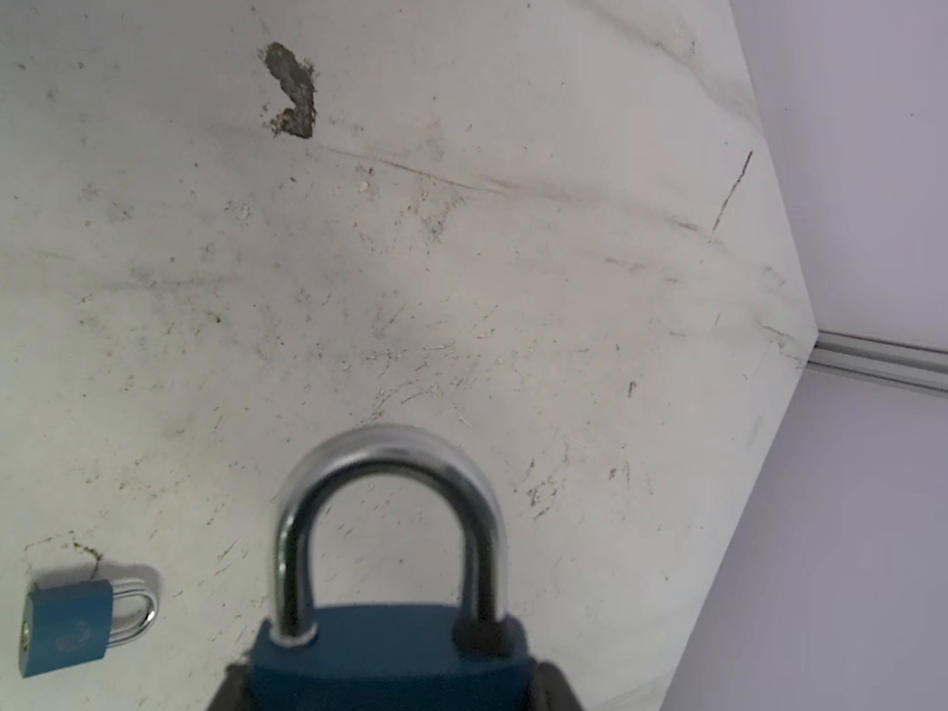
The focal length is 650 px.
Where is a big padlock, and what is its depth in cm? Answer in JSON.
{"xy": [390, 692], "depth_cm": 8.0}
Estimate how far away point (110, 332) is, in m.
0.209
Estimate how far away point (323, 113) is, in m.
0.244
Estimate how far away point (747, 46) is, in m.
0.461
